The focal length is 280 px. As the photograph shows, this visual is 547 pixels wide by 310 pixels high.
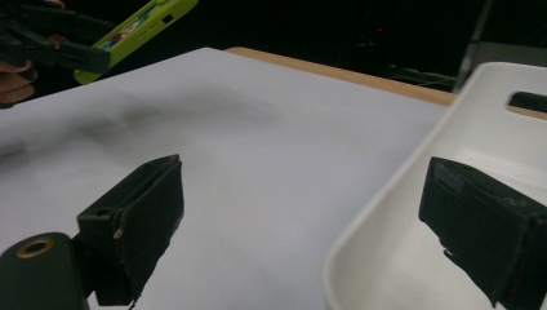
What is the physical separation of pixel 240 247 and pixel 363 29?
1934mm

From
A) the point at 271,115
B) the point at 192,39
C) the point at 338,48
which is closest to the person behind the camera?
the point at 271,115

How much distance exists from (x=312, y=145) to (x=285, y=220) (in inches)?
4.51

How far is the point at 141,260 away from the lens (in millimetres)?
68

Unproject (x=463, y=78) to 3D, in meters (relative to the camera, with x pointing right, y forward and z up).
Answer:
(1.000, 1.459, 0.399)

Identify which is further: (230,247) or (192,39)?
(192,39)

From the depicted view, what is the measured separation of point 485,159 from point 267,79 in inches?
13.31

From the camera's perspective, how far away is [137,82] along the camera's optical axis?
0.511 meters

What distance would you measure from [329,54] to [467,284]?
1557 mm

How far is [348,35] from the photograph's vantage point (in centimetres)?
152.1

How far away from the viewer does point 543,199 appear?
23.5cm

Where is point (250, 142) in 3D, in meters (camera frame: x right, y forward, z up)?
(-0.026, 0.333, 0.014)

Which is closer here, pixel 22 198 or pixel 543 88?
pixel 543 88

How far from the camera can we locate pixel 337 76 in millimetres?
532

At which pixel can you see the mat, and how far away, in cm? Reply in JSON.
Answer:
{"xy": [258, 160], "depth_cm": 30.4}

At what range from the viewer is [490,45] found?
133.5 centimetres

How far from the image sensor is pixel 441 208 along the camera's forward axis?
0.272ft

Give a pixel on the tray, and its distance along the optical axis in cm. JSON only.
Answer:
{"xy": [413, 246], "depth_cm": 20.6}

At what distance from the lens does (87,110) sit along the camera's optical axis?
0.427 meters
